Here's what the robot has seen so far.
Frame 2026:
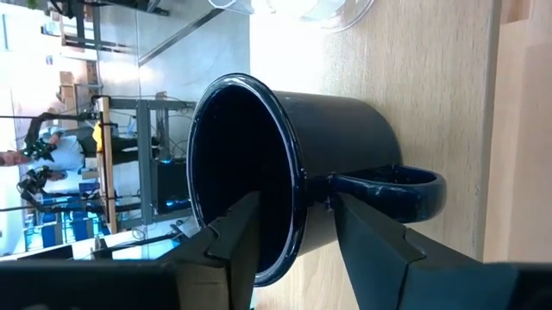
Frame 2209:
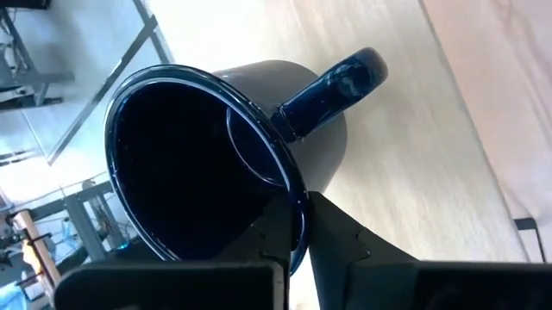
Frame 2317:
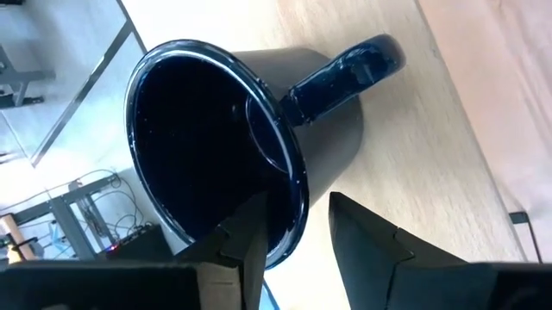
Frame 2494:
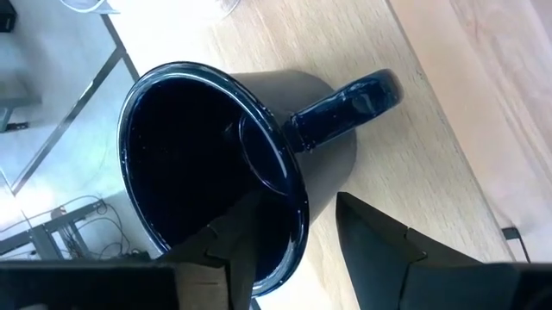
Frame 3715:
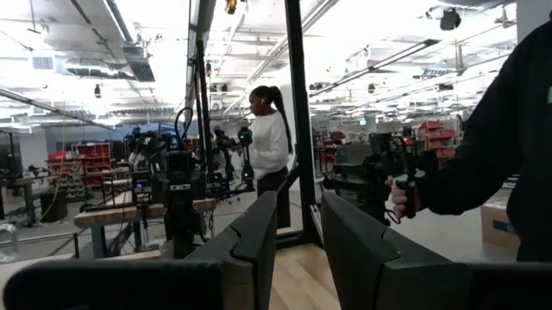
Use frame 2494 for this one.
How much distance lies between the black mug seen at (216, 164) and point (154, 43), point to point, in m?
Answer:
0.125
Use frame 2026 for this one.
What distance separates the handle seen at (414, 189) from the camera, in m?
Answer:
0.098
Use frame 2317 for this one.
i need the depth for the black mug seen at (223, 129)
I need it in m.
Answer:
0.156
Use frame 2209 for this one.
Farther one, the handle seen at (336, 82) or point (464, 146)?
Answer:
point (464, 146)
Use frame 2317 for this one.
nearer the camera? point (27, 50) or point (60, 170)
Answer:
point (27, 50)
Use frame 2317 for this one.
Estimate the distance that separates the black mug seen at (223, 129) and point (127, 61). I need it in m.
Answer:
2.189
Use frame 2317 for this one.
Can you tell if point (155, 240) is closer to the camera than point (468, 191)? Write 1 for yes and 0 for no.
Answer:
0
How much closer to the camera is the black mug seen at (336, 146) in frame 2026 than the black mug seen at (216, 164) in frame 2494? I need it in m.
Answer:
0.032
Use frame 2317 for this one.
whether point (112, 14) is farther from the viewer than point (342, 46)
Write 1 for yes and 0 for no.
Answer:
1
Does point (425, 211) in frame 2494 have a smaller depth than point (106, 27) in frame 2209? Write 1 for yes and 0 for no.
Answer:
1
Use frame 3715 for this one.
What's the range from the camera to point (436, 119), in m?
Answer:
5.350
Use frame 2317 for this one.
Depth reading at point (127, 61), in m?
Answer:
1.964
